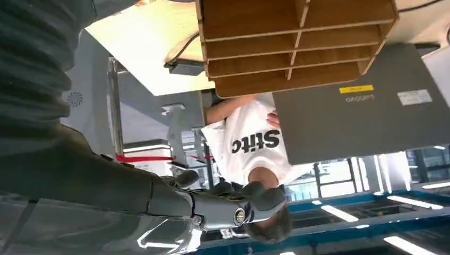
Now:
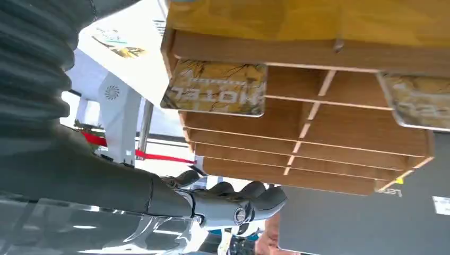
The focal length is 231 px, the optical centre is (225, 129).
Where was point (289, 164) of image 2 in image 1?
[292, 64]
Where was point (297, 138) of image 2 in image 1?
[298, 28]
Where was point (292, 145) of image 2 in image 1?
[291, 41]
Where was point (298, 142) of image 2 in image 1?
[299, 33]
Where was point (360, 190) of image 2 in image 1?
[348, 77]
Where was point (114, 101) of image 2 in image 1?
[80, 108]
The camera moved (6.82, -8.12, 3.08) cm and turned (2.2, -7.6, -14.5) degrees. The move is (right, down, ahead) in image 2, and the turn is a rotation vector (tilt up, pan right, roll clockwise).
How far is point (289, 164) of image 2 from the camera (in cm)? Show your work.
Same point in image 1: (292, 64)
Lens distortion: small
Without the rotation = (292, 64) rotated by (-2.2, 7.6, 14.5) degrees = (340, 94)
Disparity in y = 94 - 164 = -70 px
Pixels from centre = 94 - 129 = -35 px
Depth = (focal length · move down - pixels from centre · move ahead) / disparity = (231 · (-8.12) - (-35) · 3.08) / (-70) = (-1875.72 - (-107.8)) / (-70) = -1767.92 / (-70) = 25.3 cm
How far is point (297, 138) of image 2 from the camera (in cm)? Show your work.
Same point in image 1: (298, 28)
Lens distortion: small
Without the rotation = (298, 28) rotated by (-2.2, 7.6, 14.5) degrees = (355, 59)
Disparity in y = 59 - 138 = -79 px
Pixels from centre = 59 - 129 = -70 px
Depth = (focal length · move down - pixels from centre · move ahead) / disparity = (231 · (-8.12) - (-70) · 3.08) / (-79) = (-1875.72 - (-215.6)) / (-79) = -1660.12 / (-79) = 21.0 cm
